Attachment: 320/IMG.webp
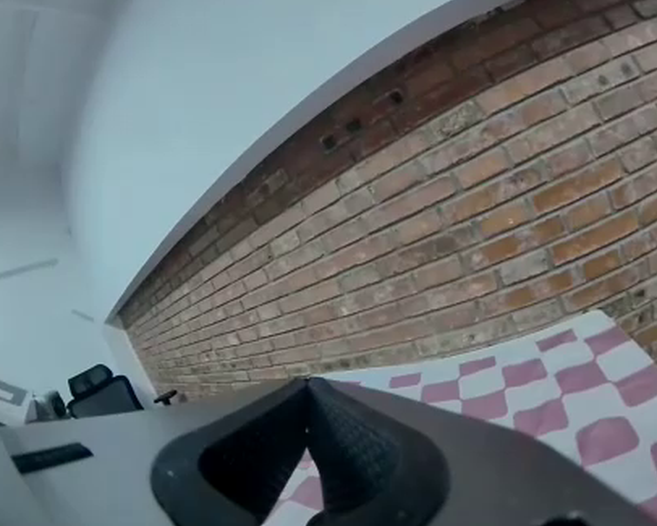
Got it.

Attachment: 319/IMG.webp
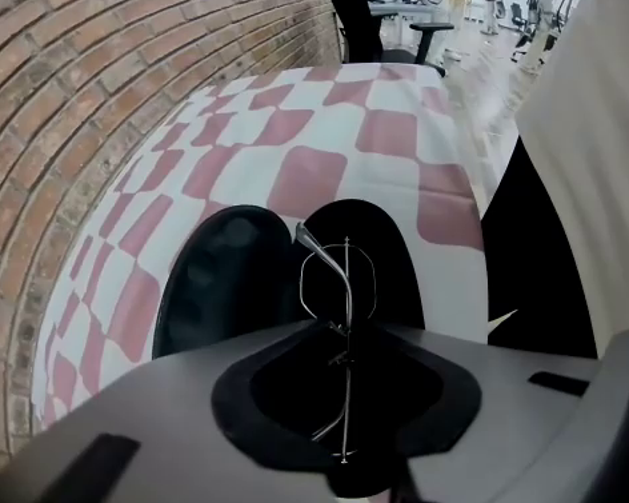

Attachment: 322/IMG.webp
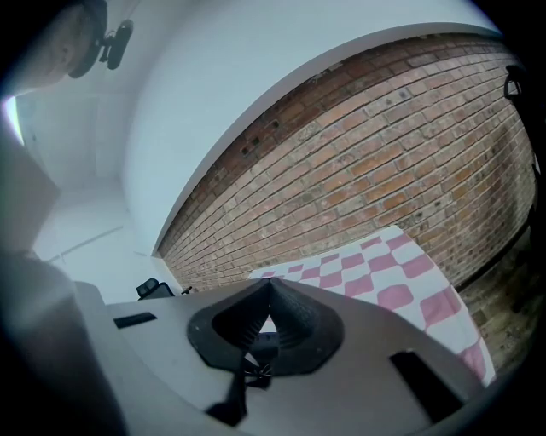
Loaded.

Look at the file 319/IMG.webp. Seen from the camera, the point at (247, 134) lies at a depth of 9.4 inches.
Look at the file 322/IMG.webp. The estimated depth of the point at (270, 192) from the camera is 23.8 inches.
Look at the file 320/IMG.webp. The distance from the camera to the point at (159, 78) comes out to 24.7 inches.
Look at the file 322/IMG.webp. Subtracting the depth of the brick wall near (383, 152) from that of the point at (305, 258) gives 10.3 inches.
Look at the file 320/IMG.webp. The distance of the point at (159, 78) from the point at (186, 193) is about 18.5 inches.
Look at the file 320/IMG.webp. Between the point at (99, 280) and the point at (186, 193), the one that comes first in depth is the point at (186, 193).
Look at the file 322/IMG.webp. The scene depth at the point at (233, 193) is 27.2 inches.
